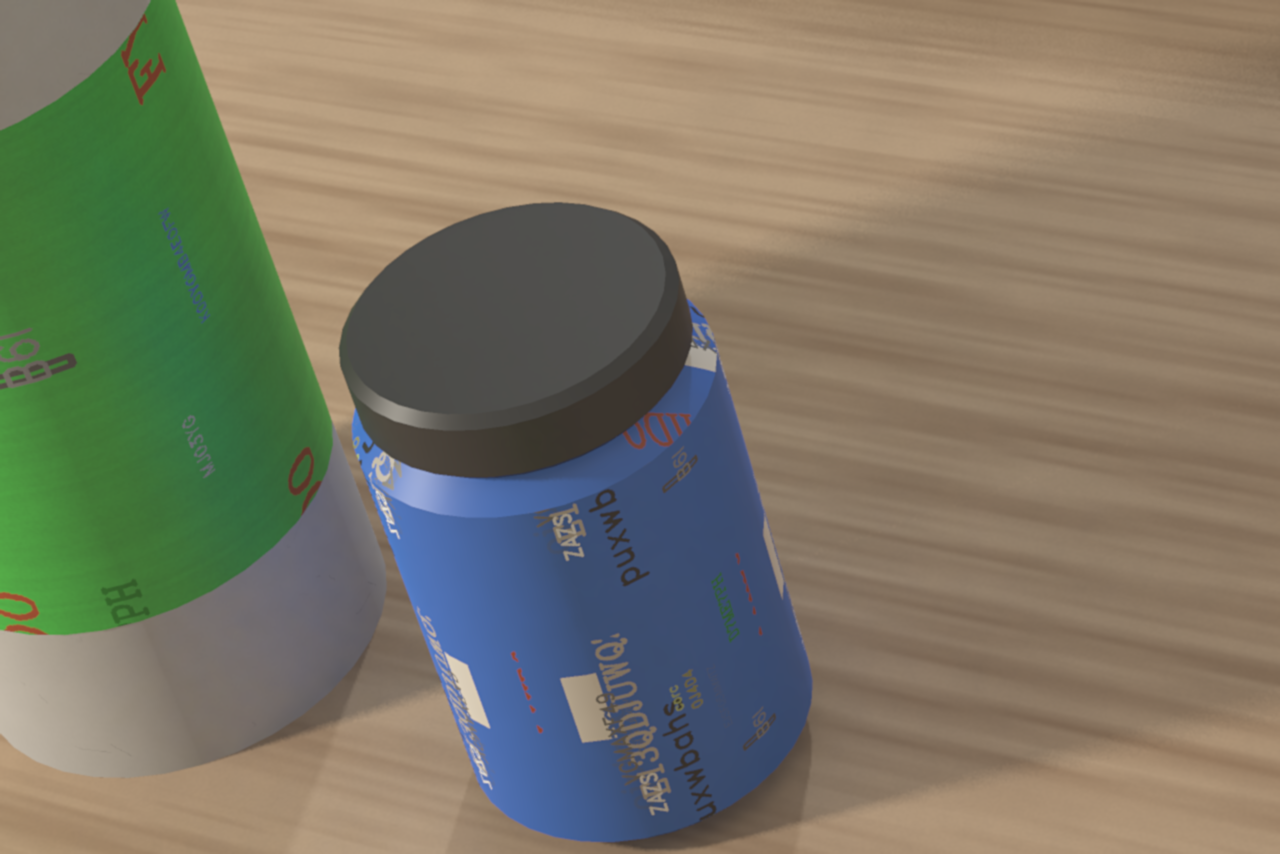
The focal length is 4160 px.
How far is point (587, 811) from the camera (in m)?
0.775
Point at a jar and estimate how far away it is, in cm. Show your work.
Location: (576, 521)
Edge pixels: (469, 218), (694, 823)
Span in pixels = √((694 - 469)² + (823 - 218)²) = 645 px
Real span ≈ 12.1 cm
Distance from the camera = focal length · real span / span in pixels = 4160 · 12.1 / 645 = 78.0 cm
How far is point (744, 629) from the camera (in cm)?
76.5
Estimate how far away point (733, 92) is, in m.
0.966
